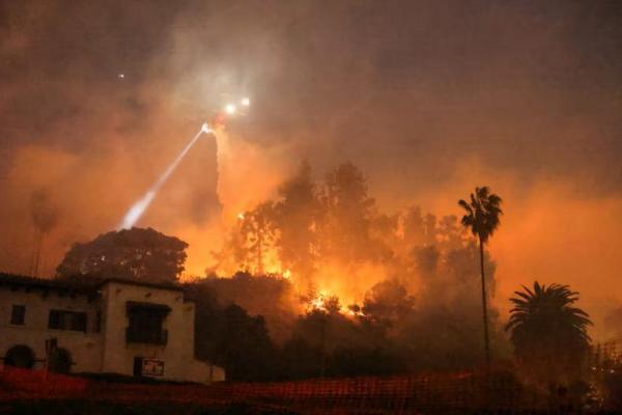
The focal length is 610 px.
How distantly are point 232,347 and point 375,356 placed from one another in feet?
50.9

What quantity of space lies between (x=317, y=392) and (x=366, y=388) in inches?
93.9

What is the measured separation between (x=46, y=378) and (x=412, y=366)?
5354cm

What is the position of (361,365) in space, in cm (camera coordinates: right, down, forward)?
(522, 1641, 6344)

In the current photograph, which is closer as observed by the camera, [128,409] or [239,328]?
[128,409]

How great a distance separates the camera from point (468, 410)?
1978 centimetres

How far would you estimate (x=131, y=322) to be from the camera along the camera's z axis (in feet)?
164

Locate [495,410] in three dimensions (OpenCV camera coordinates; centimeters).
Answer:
(566, 623, 1880)

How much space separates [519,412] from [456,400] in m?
3.44

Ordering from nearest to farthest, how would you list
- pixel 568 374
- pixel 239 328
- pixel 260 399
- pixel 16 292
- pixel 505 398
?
pixel 505 398, pixel 260 399, pixel 568 374, pixel 16 292, pixel 239 328

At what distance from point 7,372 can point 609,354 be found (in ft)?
92.4

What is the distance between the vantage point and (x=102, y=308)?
165 feet

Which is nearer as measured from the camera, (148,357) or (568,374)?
(568,374)

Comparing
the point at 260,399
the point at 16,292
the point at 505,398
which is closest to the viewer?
the point at 505,398

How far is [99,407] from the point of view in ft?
74.8

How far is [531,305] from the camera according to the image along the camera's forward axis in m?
61.1

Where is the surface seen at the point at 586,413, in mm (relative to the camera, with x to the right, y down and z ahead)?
(7452, 5572, 16547)

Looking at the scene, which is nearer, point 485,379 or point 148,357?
point 485,379

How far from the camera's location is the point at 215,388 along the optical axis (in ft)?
91.4

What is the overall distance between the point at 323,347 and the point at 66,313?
34.6 meters

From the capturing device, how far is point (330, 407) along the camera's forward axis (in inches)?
943

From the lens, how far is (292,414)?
20781mm

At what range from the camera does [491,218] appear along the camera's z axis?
6112cm
